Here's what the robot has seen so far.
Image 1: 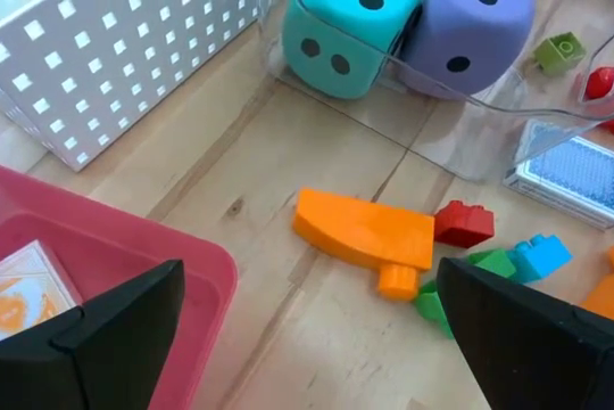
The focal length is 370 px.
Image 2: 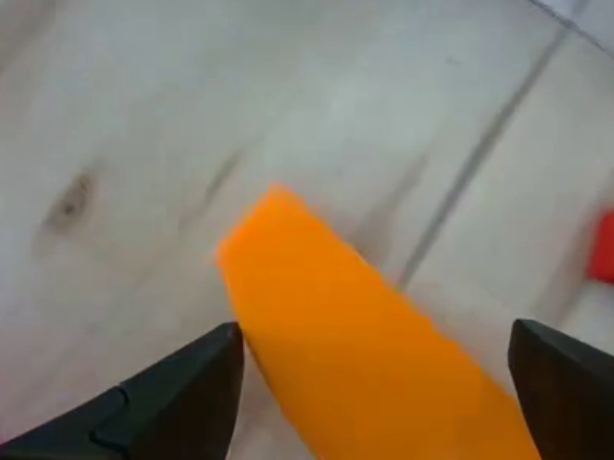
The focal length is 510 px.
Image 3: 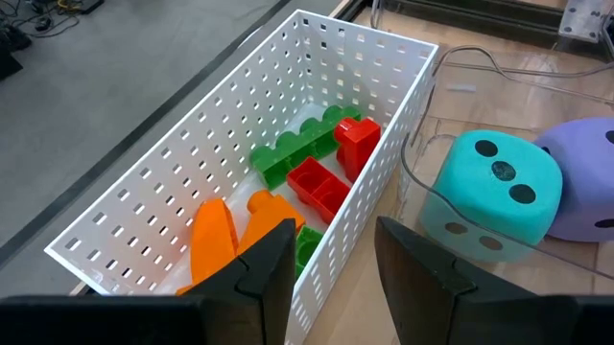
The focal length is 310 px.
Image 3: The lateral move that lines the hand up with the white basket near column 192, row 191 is 113 millimetres to the left.
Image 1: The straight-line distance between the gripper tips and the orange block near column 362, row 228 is 144 millimetres.
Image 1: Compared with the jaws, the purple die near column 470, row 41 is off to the right.
